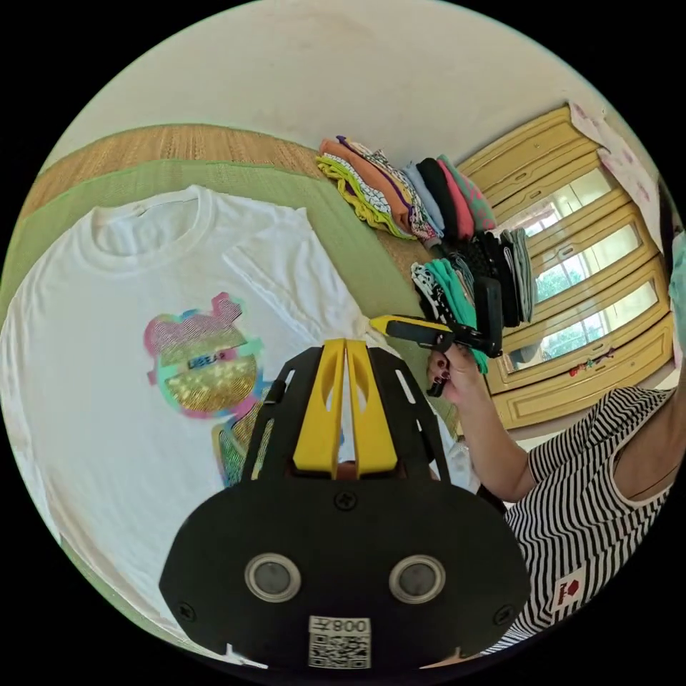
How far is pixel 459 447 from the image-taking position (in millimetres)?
434

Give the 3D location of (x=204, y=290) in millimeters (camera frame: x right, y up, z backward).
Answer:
(-193, 81, -227)

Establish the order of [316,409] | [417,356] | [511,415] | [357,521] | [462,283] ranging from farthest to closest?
1. [511,415]
2. [462,283]
3. [417,356]
4. [316,409]
5. [357,521]

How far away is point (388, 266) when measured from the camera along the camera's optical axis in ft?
1.904

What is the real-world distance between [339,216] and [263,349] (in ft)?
1.552

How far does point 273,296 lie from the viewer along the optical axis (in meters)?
0.294

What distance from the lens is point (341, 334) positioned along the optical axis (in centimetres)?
34.4

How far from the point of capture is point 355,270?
458 mm

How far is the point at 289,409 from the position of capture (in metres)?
0.079

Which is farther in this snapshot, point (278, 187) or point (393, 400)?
point (278, 187)

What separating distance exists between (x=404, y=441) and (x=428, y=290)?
0.653 meters

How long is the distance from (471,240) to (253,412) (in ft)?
3.884

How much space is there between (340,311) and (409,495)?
334mm

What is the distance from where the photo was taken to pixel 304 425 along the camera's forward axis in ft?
0.240

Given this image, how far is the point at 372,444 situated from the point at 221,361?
0.221 m

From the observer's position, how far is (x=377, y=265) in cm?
53.7

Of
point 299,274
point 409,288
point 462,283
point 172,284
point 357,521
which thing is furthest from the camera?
point 462,283

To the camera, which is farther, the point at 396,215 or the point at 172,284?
the point at 396,215

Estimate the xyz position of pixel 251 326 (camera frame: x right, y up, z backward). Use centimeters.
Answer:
(-12.8, 3.2, -25.8)

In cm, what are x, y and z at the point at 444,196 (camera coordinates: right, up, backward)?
(51.6, 78.8, -78.1)

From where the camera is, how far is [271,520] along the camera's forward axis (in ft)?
0.134

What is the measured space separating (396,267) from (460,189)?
714 millimetres

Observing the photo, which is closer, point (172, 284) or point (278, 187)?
point (172, 284)
